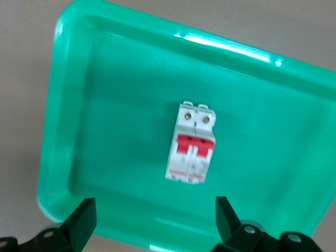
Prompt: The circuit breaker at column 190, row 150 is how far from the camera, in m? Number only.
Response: 0.174

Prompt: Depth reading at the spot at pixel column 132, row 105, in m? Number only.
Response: 0.237

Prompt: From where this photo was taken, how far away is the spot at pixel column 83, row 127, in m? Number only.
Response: 0.248

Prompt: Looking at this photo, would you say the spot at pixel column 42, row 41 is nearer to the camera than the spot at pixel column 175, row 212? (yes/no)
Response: yes

